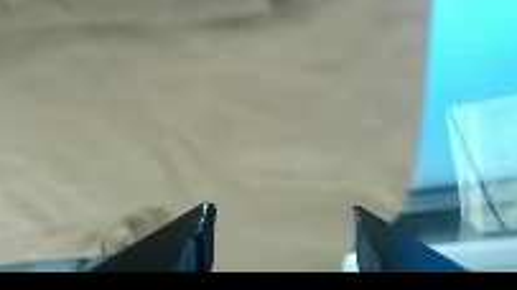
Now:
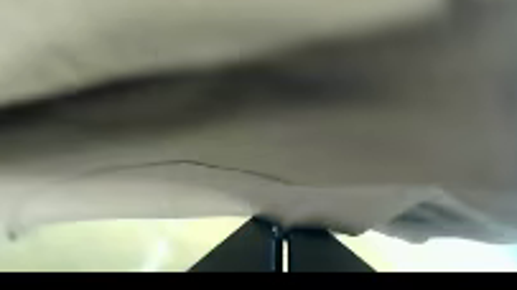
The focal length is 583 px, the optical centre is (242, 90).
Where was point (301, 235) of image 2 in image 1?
on the gripper
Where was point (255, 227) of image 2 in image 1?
on the gripper
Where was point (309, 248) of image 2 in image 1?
on the gripper
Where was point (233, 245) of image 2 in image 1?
on the gripper
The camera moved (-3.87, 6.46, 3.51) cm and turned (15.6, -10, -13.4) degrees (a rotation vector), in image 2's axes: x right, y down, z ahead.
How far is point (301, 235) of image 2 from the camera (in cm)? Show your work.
Match in image 1: it moves with the camera, so can't triangulate
Depth by eye ≈ 16.1 cm
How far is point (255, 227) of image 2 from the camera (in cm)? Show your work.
Match in image 1: it moves with the camera, so can't triangulate
Depth by eye ≈ 16.7 cm
